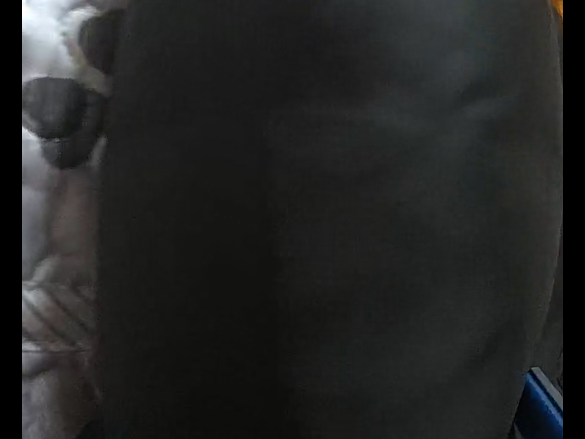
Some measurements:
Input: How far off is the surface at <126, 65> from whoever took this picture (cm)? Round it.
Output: 8
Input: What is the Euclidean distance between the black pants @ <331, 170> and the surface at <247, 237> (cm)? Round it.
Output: 2
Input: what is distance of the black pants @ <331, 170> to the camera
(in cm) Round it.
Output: 7
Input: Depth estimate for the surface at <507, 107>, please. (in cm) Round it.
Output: 8
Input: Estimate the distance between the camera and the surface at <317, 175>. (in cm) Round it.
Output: 7
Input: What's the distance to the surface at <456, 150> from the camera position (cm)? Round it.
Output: 8
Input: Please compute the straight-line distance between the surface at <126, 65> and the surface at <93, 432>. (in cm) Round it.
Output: 8
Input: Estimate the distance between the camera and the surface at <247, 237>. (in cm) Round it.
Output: 7
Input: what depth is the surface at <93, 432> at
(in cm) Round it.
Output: 8
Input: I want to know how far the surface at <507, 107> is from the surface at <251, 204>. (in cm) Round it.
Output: 6
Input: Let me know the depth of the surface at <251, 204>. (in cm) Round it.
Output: 7
